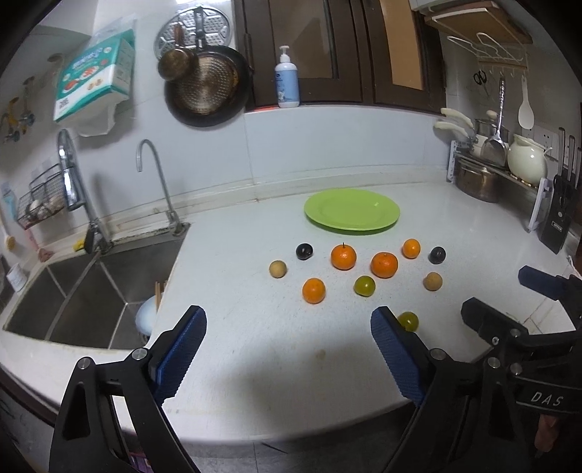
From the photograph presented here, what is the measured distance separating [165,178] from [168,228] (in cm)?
14.5

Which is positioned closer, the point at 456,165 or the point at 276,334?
the point at 276,334

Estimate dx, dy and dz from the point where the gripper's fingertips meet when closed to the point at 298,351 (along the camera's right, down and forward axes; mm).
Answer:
(11, 83, 101)

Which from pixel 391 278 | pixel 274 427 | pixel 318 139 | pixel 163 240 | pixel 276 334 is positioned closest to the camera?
pixel 274 427

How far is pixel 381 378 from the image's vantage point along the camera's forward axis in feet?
0.62

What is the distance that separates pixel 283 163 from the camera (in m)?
0.59

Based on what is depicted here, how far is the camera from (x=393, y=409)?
162mm

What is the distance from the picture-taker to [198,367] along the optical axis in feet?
0.71

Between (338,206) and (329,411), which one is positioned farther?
(338,206)

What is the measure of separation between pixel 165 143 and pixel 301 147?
0.37 metres

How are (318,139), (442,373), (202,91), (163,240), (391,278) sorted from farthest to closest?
(318,139) → (163,240) → (202,91) → (391,278) → (442,373)

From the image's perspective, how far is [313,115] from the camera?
52.3cm

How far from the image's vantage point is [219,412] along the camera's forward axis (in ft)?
0.56

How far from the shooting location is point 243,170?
57.7cm

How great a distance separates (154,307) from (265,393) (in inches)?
16.50

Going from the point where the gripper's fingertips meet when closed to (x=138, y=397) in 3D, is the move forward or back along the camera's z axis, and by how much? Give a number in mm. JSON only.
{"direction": "back", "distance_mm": 86}

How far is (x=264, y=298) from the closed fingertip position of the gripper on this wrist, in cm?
18.3

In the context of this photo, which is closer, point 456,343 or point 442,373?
point 442,373

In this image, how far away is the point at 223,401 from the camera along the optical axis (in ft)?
0.60

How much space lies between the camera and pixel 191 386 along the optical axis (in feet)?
0.64

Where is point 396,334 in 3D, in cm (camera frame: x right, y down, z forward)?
(4.6, 3.7, 8.2)

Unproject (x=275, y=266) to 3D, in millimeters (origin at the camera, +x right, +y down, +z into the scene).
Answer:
(-19, 30, 332)

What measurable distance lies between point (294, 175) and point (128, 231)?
0.54 meters

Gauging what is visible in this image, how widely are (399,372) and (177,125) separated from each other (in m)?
0.64

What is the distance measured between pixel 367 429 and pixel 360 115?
0.69m

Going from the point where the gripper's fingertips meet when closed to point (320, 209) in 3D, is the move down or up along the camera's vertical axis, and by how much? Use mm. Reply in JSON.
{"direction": "up", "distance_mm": 120}

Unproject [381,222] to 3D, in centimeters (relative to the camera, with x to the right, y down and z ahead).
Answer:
(18.8, -4.8, 42.6)
